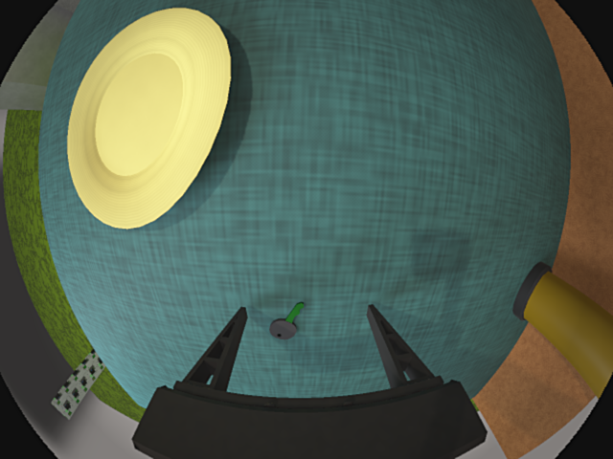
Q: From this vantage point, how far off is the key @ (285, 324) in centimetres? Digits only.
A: 15.4
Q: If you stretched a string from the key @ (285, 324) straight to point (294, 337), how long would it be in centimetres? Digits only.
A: 1.9
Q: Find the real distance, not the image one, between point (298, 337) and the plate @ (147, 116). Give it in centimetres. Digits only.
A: 21.1
